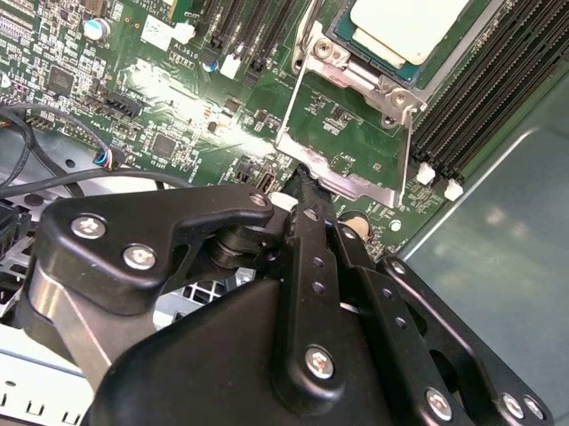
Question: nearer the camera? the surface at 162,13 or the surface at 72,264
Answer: The surface at 72,264.

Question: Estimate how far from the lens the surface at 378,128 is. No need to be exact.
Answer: Approximately 191 mm.

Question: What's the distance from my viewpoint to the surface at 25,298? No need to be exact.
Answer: Approximately 74 mm.

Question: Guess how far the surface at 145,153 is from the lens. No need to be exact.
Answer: Approximately 199 mm.

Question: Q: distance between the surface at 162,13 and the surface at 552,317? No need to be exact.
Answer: Approximately 318 mm.

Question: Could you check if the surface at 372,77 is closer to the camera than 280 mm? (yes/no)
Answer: Yes.

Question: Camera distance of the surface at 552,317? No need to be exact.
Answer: Approximately 254 mm.

